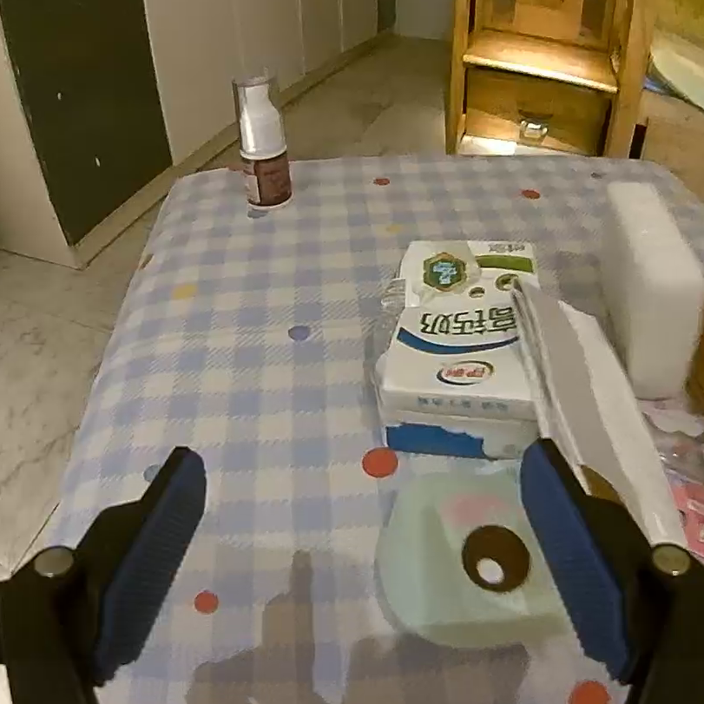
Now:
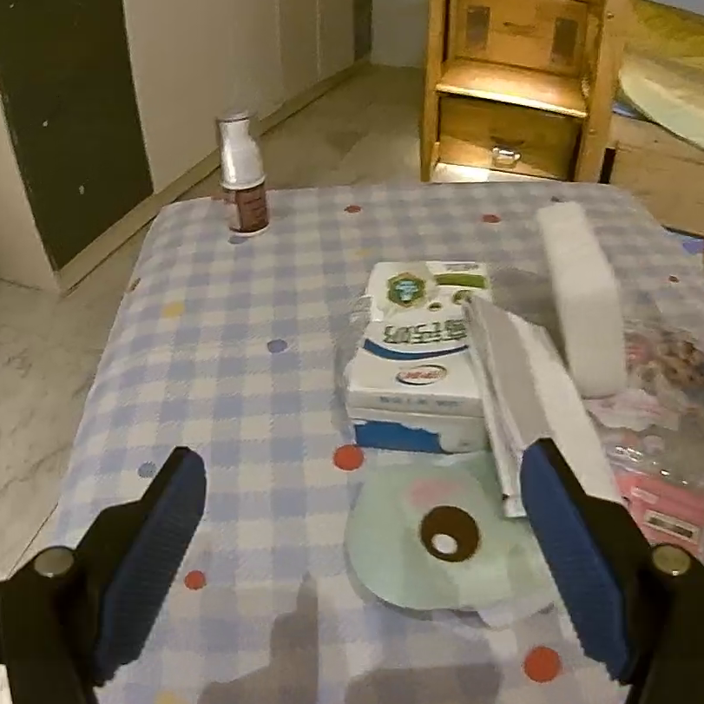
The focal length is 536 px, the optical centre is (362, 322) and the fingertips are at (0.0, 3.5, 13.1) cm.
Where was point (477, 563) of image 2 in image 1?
[525, 594]
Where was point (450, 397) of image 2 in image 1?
[498, 398]
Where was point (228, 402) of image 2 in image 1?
[245, 397]
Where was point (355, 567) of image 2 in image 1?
[387, 591]
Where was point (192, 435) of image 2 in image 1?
[204, 434]
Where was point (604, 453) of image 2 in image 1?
[660, 461]
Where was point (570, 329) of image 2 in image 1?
[638, 321]
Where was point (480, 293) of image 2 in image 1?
[527, 278]
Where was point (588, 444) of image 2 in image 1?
[644, 451]
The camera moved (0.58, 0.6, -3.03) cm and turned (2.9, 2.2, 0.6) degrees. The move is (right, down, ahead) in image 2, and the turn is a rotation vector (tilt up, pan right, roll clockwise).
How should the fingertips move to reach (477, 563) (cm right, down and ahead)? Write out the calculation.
In image 1: (525, 594)
Lens distortion: too large to triangulate
Estimated depth: about 17.3 cm
Right of the camera: about 4.1 cm
Down from the camera: about 8.5 cm
From the fingertips = (right, down, depth) - fingertips = (4.1, 8.5, 17.3) - (0.0, 3.5, 13.1) = (4.1, 5.0, 4.2) cm
Between the fingers? no
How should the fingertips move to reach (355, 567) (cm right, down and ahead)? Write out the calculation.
In image 1: (387, 591)
Lens distortion: too large to triangulate
Estimated depth: about 19.1 cm
Right of the camera: about -0.3 cm
Down from the camera: about 9.4 cm
From the fingertips = (right, down, depth) - fingertips = (-0.3, 9.4, 19.1) - (0.0, 3.5, 13.1) = (-0.3, 5.9, 6.0) cm
Between the fingers? no
